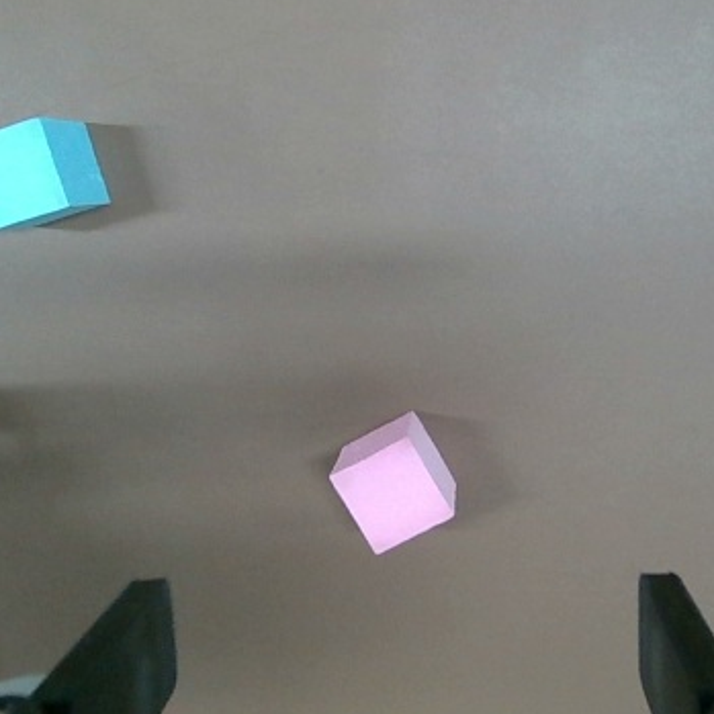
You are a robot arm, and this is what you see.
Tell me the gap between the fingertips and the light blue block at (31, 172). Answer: 44.3 cm
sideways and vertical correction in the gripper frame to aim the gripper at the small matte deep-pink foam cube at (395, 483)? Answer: left 2.8 cm / down 9.9 cm
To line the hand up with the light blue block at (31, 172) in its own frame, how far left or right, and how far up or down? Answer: left 25.6 cm / up 9.9 cm
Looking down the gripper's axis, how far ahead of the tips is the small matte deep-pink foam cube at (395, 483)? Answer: 33.4 cm
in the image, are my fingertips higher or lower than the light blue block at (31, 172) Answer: lower
